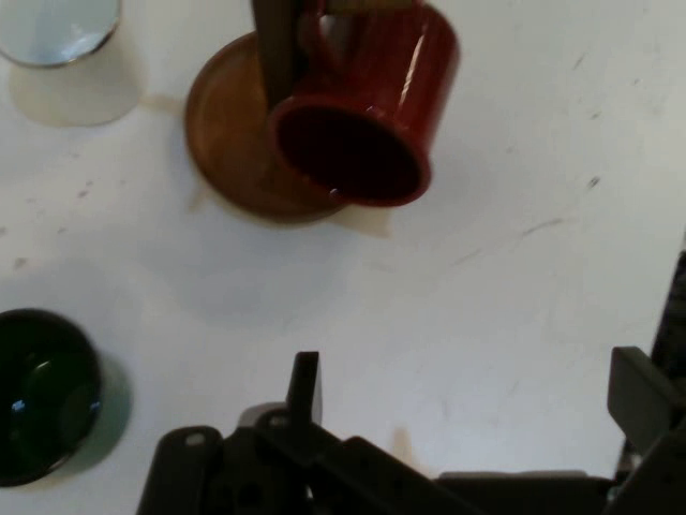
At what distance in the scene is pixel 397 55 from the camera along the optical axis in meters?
0.35

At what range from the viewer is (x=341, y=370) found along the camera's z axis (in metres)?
0.42

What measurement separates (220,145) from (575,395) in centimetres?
29.0

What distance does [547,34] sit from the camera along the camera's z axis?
0.50m

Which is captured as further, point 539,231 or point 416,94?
point 539,231

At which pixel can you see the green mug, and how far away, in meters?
(42, 392), 0.411 meters

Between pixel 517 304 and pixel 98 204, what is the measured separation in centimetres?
29.6

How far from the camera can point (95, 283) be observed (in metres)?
0.44

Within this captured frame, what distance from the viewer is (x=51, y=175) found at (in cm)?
46.3

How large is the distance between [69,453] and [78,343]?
0.06 m

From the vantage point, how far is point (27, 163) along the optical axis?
0.47 meters

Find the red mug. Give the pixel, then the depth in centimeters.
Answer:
[369,108], 33.4 centimeters

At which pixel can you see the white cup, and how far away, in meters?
[64,54], 0.403 meters

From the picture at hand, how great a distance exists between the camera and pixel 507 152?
0.47 metres

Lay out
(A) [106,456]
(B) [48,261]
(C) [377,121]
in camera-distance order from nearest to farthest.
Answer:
(C) [377,121], (A) [106,456], (B) [48,261]

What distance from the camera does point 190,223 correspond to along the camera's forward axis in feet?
1.48

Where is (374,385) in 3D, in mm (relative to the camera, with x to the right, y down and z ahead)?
(20, 83, 417)

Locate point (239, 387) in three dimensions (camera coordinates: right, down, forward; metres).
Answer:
(-0.067, 0.084, 0.416)

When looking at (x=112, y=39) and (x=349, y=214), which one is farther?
(x=349, y=214)
